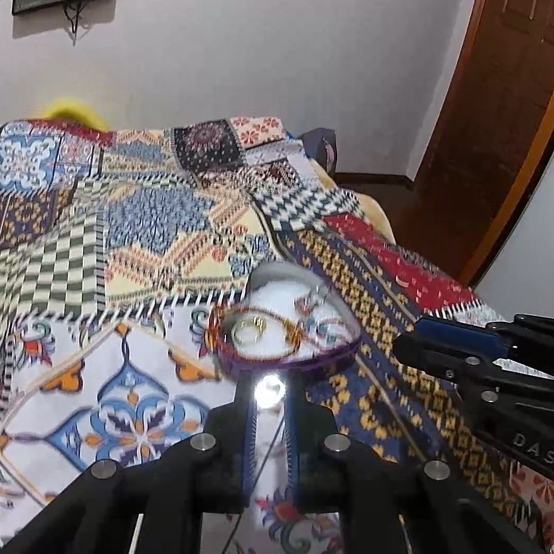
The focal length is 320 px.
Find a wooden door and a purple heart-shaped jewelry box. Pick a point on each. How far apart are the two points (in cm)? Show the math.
Wooden door: at (497, 96), depth ≈ 121.1 cm
Purple heart-shaped jewelry box: at (326, 362), depth ≈ 21.2 cm
Offset in the image plane ≈ 168.8 cm
Depth offset = 121.1 − 21.2 = 99.9 cm
Distance = √(offset in the image plane² + depth offset²) = √(168.8² + 99.9²) = 196.1 cm
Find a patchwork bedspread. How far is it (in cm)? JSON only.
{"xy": [124, 253], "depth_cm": 27.7}
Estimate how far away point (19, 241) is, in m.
0.326
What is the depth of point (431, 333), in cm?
17.1
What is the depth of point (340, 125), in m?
1.562
